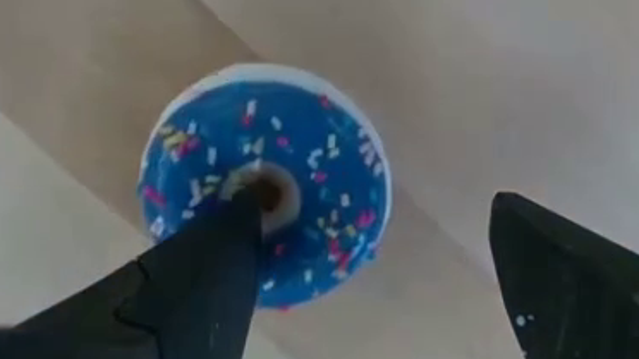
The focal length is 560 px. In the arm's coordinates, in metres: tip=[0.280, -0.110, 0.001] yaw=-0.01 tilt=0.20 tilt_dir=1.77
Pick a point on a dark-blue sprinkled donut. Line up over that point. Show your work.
Dark-blue sprinkled donut: pixel (265, 183)
Spot straight below the gripper: (381, 227)
Error right in the picture ≈ -0.022 m
Error up in the picture ≈ 0.010 m
Picture right, in the arm's axes = (cos(yaw), sin(yaw)) = (cos(-0.01), sin(-0.01)) = (1.000, -0.010)
Picture up, in the arm's axes = (-sin(yaw), cos(yaw)) = (0.010, 1.000)
Move = error right * picture right + error up * picture up = -0.022 * (1.000, -0.010) + 0.010 * (0.010, 1.000) = (-0.022, 0.010) m
Goal = tip + move = (0.280, -0.110) + (-0.022, 0.010) = (0.258, -0.100) m
Length of the move = sqrt((-0.022)^2 + 0.010^2) = 0.024 m
Lined up before moving (within 0.02 m)? 0.024 >= 0.02, so no
